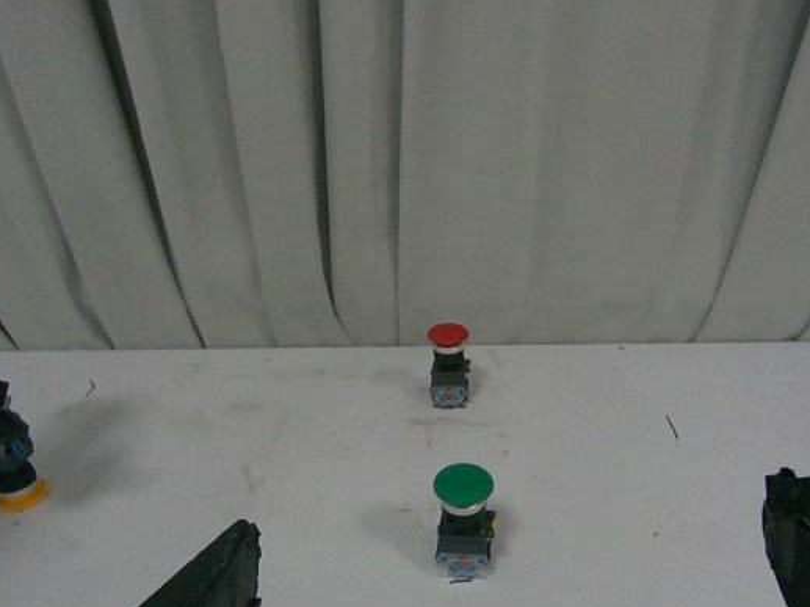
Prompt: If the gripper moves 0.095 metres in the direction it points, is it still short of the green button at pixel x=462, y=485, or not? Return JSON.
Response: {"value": true}

